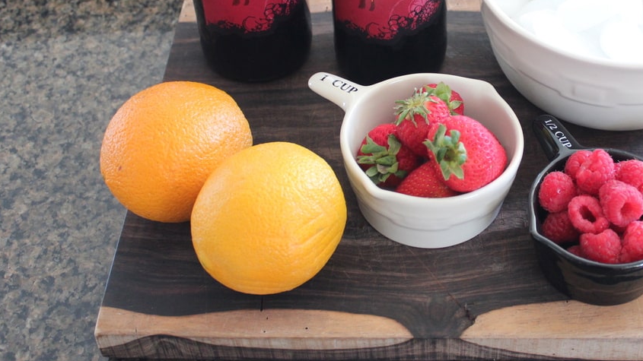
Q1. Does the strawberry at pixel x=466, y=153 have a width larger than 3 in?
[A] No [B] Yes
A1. [A]

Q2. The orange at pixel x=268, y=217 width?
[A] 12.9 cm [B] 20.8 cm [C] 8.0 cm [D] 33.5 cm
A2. [C]

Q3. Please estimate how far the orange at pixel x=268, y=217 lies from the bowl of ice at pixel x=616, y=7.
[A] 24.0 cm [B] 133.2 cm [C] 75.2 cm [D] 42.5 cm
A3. [A]

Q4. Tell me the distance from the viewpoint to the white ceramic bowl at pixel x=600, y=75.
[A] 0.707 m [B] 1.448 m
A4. [A]

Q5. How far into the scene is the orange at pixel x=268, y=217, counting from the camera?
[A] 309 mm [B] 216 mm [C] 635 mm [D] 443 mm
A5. [C]

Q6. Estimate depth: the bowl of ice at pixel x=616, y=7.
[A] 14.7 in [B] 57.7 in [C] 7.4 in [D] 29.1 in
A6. [D]

